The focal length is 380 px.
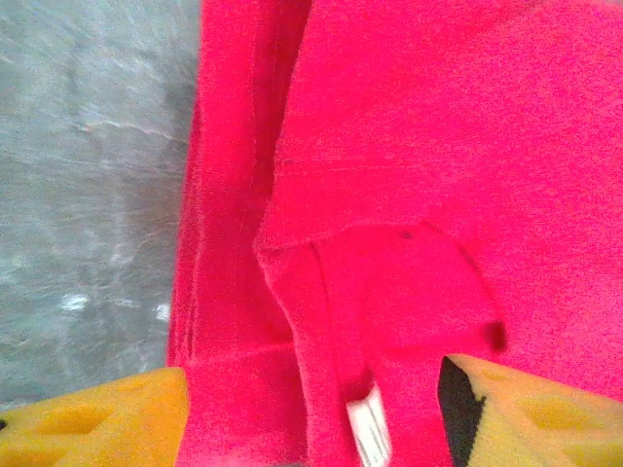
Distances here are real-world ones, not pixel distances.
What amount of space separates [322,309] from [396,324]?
0.030 m

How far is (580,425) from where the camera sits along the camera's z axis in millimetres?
65

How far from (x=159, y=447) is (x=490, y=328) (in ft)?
0.382

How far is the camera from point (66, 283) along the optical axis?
127 millimetres

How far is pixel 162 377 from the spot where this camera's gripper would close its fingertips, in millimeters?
35

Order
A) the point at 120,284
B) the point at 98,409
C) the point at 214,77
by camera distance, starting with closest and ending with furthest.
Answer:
1. the point at 98,409
2. the point at 214,77
3. the point at 120,284

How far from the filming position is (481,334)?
0.462 ft

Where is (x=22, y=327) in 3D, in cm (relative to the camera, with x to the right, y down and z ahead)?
(-9.7, 3.2, 12.9)

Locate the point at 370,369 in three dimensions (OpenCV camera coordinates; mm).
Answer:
(22, 47, 134)

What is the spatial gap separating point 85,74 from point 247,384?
0.111 meters

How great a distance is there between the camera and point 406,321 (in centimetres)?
13.6

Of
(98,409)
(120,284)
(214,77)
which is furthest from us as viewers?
(120,284)

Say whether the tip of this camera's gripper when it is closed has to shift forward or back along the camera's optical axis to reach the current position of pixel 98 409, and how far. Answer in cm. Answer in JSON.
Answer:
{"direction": "back", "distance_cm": 2.3}

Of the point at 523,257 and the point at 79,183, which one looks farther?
the point at 523,257

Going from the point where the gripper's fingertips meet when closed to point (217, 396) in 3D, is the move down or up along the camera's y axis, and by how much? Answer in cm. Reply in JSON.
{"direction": "down", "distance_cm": 2.2}

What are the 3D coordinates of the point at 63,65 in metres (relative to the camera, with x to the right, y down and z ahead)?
(-0.069, -0.048, 0.107)

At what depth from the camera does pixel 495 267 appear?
0.139 meters

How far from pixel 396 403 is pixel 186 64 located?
0.440 ft

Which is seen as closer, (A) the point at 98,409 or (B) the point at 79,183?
(A) the point at 98,409

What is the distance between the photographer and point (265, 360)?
0.442 feet

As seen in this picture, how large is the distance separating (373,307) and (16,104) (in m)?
0.126

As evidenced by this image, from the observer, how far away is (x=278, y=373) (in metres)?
0.138

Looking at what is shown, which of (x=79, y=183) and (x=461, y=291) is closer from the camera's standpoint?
(x=79, y=183)

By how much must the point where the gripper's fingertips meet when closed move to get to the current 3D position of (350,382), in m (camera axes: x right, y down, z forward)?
(0.014, 0.016, 0.037)

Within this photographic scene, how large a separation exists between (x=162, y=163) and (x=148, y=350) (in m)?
0.070

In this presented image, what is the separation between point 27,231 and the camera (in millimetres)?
119

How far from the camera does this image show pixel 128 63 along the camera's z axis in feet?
0.363
